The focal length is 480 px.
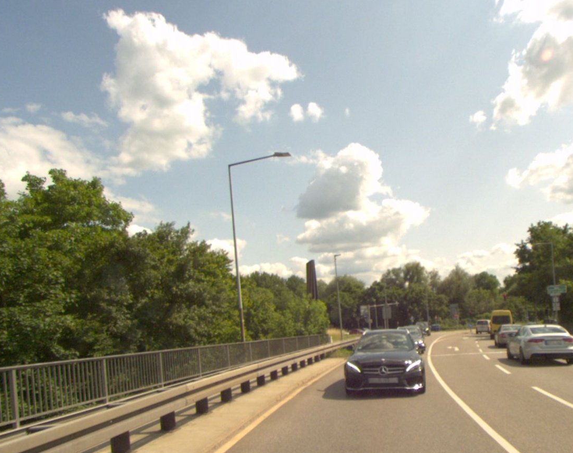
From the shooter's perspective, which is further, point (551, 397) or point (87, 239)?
point (87, 239)

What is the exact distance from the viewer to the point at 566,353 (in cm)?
1388

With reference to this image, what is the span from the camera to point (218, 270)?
74.7ft

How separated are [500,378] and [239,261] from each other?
11786 mm

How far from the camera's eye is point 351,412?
8.70 metres

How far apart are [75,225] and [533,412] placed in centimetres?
2046

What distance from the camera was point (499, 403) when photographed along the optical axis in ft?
28.3

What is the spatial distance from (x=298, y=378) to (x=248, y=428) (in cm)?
679

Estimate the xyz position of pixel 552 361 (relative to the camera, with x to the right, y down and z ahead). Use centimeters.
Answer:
(869, 425, 1396)

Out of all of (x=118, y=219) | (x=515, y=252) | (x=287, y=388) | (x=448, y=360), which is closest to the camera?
(x=287, y=388)

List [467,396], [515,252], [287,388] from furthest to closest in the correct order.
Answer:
1. [515,252]
2. [287,388]
3. [467,396]

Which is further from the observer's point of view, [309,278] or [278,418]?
[309,278]

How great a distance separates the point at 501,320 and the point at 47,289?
35.0 m

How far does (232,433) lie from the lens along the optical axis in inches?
282

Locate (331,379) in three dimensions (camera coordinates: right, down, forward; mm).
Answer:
(1405, 4691, 14118)

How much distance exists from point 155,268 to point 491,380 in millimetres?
13136

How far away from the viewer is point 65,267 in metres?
19.3

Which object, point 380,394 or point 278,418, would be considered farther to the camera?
point 380,394

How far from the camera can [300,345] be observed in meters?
26.9

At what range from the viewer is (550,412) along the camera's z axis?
7596 mm

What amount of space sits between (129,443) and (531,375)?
12329 millimetres

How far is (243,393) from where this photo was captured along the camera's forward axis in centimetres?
1046

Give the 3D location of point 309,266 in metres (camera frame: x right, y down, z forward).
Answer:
(4.02, 6.42, 76.71)
